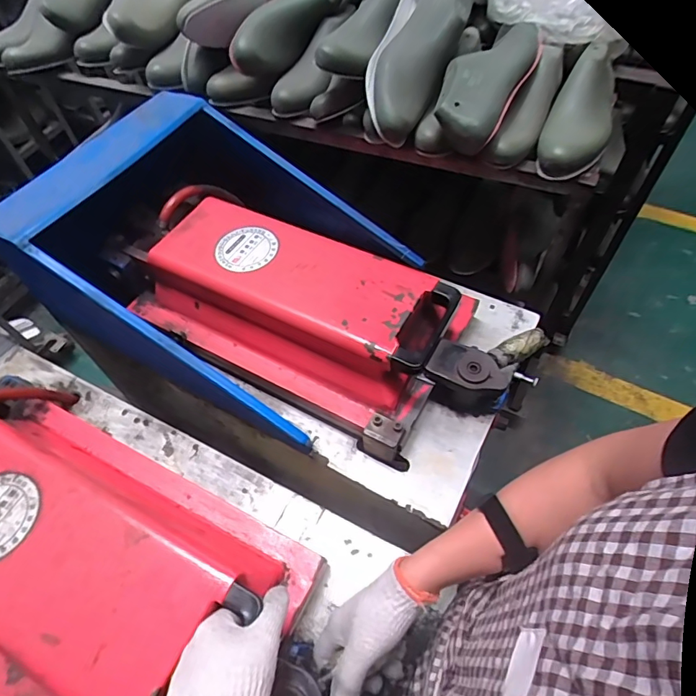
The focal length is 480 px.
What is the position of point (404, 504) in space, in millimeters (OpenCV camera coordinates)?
(75, 208, 635)

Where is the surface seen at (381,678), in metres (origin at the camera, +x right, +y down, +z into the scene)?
(0.035, 0.346, 0.498)

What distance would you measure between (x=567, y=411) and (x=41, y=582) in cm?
160.4

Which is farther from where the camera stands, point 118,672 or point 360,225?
point 360,225

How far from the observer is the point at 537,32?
2.461 feet

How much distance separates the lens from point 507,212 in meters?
0.90

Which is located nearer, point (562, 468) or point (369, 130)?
point (562, 468)

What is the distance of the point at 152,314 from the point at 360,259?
359mm

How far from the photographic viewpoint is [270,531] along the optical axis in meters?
0.58

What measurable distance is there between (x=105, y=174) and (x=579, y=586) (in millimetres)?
772

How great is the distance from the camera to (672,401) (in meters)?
1.69

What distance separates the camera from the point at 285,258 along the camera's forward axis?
720mm

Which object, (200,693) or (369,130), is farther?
(369,130)

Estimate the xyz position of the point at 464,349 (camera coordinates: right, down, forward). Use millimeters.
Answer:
(168, 2, 687)

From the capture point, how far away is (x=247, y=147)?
84.9cm

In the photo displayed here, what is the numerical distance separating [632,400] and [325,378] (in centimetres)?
142.2

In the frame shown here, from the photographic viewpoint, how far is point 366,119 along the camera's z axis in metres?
0.73

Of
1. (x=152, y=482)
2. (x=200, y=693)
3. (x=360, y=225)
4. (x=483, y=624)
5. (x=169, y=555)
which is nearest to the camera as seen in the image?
(x=200, y=693)

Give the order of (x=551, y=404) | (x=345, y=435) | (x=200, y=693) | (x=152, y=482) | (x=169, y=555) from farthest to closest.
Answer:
1. (x=551, y=404)
2. (x=345, y=435)
3. (x=152, y=482)
4. (x=169, y=555)
5. (x=200, y=693)

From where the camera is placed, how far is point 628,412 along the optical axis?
1709 mm

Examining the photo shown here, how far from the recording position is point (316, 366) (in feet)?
2.26

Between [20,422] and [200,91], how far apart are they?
2.057 ft

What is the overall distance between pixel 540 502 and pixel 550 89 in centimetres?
66.2
